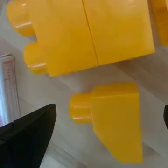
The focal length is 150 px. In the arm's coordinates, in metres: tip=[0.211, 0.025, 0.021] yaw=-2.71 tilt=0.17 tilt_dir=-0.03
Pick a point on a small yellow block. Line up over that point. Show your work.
Small yellow block: pixel (110, 116)
Where the gripper would land: (111, 106)
Offset right in the image ≈ -0.002 m
Offset up in the image ≈ -0.008 m
Image right, in the arm's axes = (cos(yaw), sin(yaw)) = (cos(-2.71), sin(-2.71)) = (-0.908, -0.418)
Image up, in the arm's axes = (-sin(yaw), cos(yaw)) = (0.418, -0.908)
Move = offset right * image right + offset up * image up = -0.002 * (-0.908, -0.418) + (-0.008) * (0.418, -0.908) = (-0.002, 0.008) m
Goal = tip + move = (0.211, 0.025) + (-0.002, 0.008) = (0.209, 0.033) m
Length of the move = sqrt((-0.002)^2 + 0.008^2) = 0.008 m
Already lined up (within 0.02 m)? 0.008 < 0.02, so yes
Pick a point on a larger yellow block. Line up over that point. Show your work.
Larger yellow block: pixel (82, 34)
Where the gripper would land: (111, 106)
Offset right in the image ≈ -0.021 m
Offset up in the image ≈ 0.052 m
Image right, in the arm's axes = (cos(yaw), sin(yaw)) = (cos(-2.71), sin(-2.71)) = (-0.908, -0.418)
Image up, in the arm's axes = (-sin(yaw), cos(yaw)) = (0.418, -0.908)
Move = offset right * image right + offset up * image up = -0.021 * (-0.908, -0.418) + 0.052 * (0.418, -0.908) = (0.041, -0.038) m
Goal = tip + move = (0.211, 0.025) + (0.041, -0.038) = (0.252, -0.013) m
Length of the move = sqrt(0.041^2 + (-0.038)^2) = 0.056 m
Already lined up (within 0.02 m)? 0.056 >= 0.02, so no
